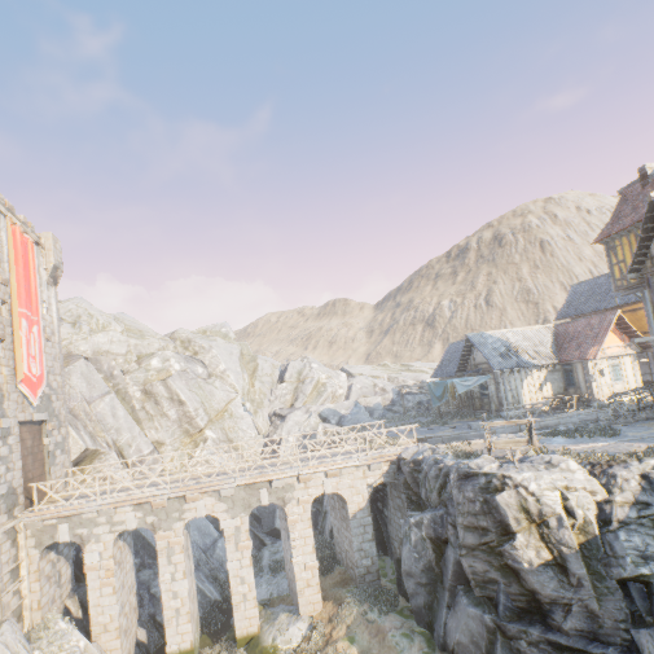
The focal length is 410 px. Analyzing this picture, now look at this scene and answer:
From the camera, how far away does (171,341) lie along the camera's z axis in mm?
40767

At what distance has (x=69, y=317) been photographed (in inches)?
1288

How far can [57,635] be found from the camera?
48.8 feet

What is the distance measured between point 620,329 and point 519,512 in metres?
23.6

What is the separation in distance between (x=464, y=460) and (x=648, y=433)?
8.70m

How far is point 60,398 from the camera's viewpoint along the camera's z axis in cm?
2232

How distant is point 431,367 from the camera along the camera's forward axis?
5693cm

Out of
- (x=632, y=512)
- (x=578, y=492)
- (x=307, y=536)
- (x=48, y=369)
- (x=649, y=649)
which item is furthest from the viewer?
(x=48, y=369)

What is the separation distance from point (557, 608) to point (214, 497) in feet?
44.1

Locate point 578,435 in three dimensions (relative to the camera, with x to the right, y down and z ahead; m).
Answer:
(11.60, 5.20, 20.09)

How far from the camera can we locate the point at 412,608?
17.0 metres

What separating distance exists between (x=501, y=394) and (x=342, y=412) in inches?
552

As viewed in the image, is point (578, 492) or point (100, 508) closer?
point (578, 492)

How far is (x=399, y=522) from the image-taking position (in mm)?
21569

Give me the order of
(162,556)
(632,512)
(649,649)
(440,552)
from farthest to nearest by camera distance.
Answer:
(162,556), (440,552), (632,512), (649,649)

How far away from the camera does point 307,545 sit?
19.0 meters

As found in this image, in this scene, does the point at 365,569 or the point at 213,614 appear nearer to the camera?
the point at 365,569

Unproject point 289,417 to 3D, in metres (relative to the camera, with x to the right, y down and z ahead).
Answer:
(-3.62, 8.61, 37.84)

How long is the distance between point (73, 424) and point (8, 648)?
14.6m

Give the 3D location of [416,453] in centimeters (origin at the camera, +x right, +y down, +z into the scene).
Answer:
(417, 616, 1979)

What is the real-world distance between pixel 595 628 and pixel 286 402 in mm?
31393

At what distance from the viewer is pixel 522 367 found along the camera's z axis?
101 feet

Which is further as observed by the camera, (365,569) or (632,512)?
(365,569)
